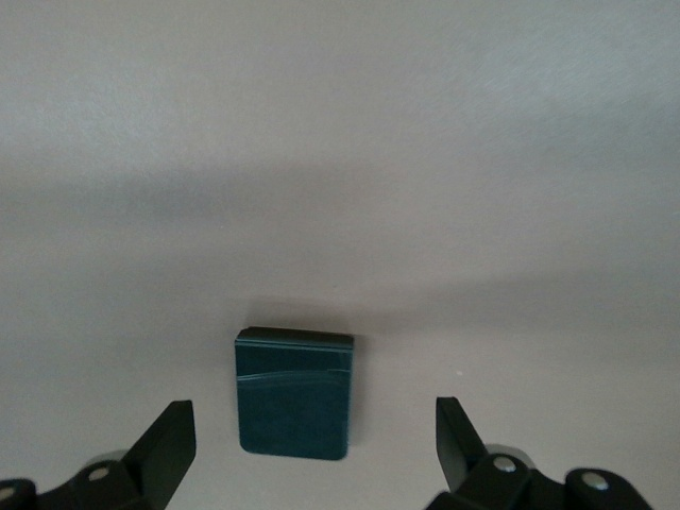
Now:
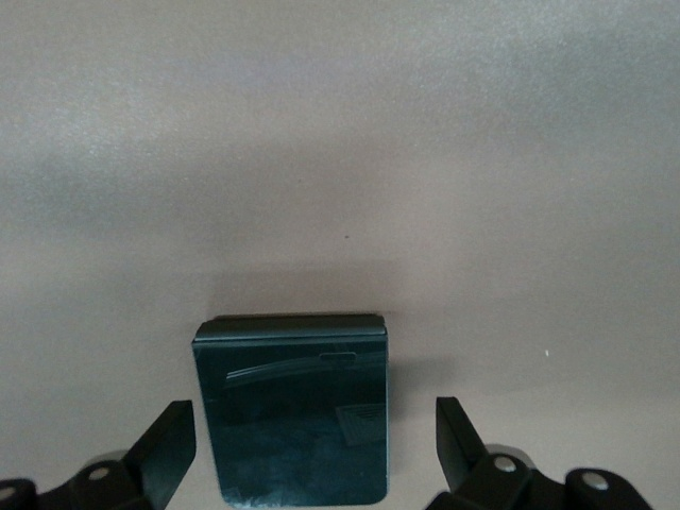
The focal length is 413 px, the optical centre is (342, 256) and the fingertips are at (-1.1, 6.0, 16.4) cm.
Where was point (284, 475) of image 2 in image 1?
[281, 434]
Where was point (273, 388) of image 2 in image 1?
[280, 375]
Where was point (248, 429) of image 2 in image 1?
[262, 400]
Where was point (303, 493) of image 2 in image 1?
[292, 447]
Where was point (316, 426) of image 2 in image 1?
[303, 402]
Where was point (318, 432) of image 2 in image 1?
[304, 407]
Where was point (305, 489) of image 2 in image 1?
[293, 445]
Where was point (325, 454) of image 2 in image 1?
[308, 422]
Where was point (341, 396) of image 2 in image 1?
[321, 385]
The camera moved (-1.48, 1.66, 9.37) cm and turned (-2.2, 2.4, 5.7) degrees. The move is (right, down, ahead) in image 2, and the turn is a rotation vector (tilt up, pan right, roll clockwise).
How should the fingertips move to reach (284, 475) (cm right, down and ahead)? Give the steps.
In image 1: (281, 434)
Lens distortion: small
With the camera's turn undone = (281, 434) rotated by (2.2, -2.4, -5.7) degrees = (281, 422)
Shift in y = 422 - 475 = -53 px
Pixels from centre = 422 - 256 = 166 px
Depth = (focal length · move down - pixels from centre · move ahead) / shift = (413 · 1.66 - 166 · 9.37) / (-53) = (685.58 - 1555.42) / (-53) = -869.84 / (-53) = 16.4 cm
Right of the camera = (x - centre x) · depth / focal length = (284 - 342) · 16.4 / 413 = -2.3 cm
Down from the camera = (y - centre y) · depth / focal length = (475 - 256) · 16.4 / 413 = 8.7 cm
Offset = (right, down, depth) - fingertips = (-2.3, 8.7, 16.4) - (-1.1, 6.0, 16.4) = (-1.2, 2.7, 0.0) cm
Would closing now pinch that exact spot? no
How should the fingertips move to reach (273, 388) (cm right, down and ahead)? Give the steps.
In image 1: (280, 375)
Lens distortion: small
With the camera's turn undone = (280, 375) rotated by (2.2, -2.4, -5.7) degrees = (274, 365)
Shift in y = 365 - 388 = -23 px
Pixels from centre = 365 - 256 = 109 px
Depth = (focal length · move down - pixels from centre · move ahead) / shift = (413 · 1.66 - 109 · 9.37) / (-23) = (685.58 - 1021.33) / (-23) = -335.75 / (-23) = 14.6 cm
Right of the camera = (x - centre x) · depth / focal length = (273 - 342) · 14.6 / 413 = -2.4 cm
Down from the camera = (y - centre y) · depth / focal length = (388 - 256) · 14.6 / 413 = 4.7 cm
Offset = (right, down, depth) - fingertips = (-2.4, 4.7, 14.6) - (-1.1, 6.0, 16.4) = (-1.3, -1.3, -1.8) cm
Would closing now pinch that exact spot? maybe
